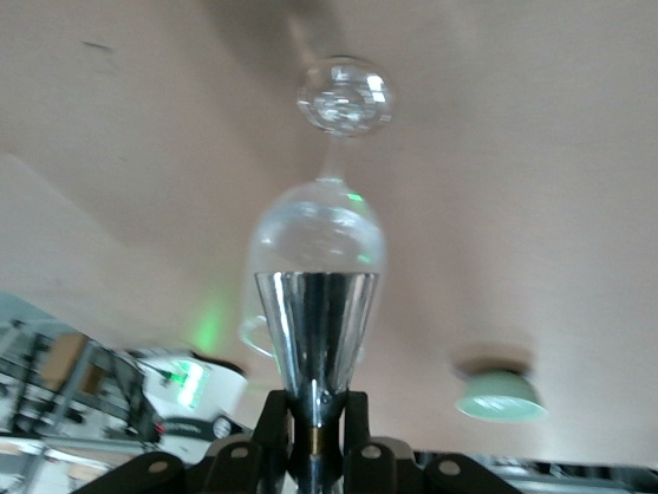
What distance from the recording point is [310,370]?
5.71 inches

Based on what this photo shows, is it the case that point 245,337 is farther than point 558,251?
Yes

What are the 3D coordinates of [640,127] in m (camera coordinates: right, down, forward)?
(0.224, -0.086, 0.321)

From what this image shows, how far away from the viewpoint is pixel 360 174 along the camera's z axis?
40.5cm

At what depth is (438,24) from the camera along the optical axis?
285 millimetres

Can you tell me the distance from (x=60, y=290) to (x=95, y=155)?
14.59 inches

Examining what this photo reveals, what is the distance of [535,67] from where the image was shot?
0.977 feet

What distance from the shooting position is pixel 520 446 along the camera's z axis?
3.762 ft

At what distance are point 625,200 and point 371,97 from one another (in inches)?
9.35

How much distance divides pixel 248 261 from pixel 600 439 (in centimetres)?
93.2

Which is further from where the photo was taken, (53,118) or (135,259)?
(135,259)

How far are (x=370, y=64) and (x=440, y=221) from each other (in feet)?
0.59

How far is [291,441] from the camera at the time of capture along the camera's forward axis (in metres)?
0.15

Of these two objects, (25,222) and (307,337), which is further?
(25,222)

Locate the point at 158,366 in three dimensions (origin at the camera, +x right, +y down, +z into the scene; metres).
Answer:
(-0.336, 0.238, 0.907)

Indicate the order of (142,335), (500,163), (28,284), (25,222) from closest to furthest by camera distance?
(500,163) < (25,222) < (28,284) < (142,335)

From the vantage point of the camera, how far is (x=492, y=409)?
0.75 metres

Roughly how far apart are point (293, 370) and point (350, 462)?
0.136 ft

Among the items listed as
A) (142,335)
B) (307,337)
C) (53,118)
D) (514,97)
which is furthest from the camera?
(142,335)

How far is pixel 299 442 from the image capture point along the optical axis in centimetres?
14.7

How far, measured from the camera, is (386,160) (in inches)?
15.23

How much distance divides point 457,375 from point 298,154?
1.810 feet

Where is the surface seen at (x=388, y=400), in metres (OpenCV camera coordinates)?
(0.127, 0.328, 0.966)
